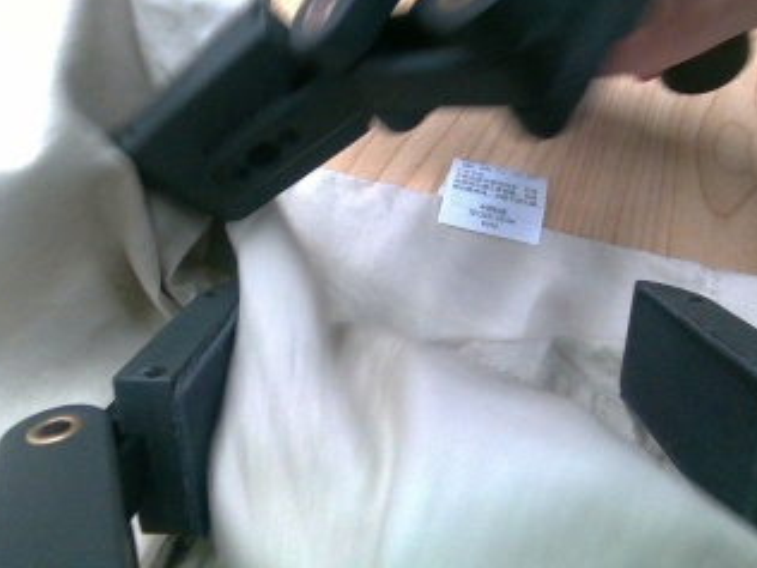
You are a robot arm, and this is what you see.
The estimated width of the white label is 1 inch.
